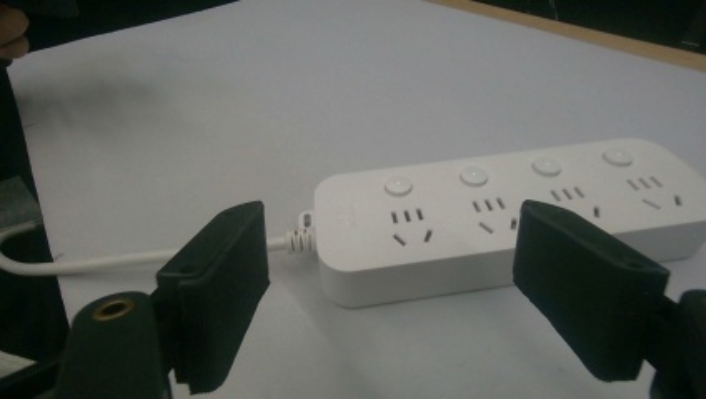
From the camera, how far is the surface at [203, 172]? (in cm) Leave out the unit. -> 26
ok so the surface at [290, 383] and the surface at [298, 243], which one is further away from the camera in this shot -> surface at [298, 243]
depth of the surface at [681, 195]
(in cm) Leave out the unit. -> 18
If I'm looking through this camera, how far away is the surface at [345, 316]? (in cm) Leave out the unit. -> 17
